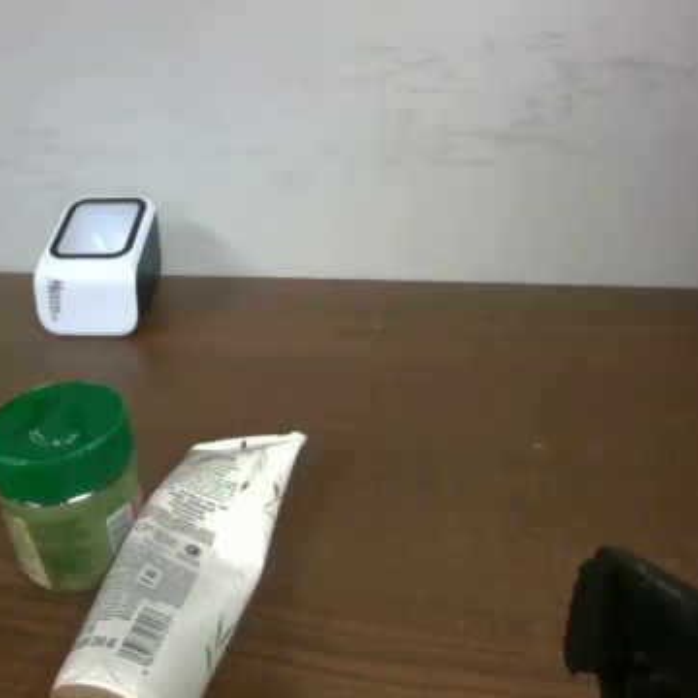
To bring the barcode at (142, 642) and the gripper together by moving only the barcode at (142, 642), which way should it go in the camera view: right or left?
right
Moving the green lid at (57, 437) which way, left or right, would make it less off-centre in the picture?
right
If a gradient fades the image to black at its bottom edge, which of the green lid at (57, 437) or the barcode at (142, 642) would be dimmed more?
the barcode
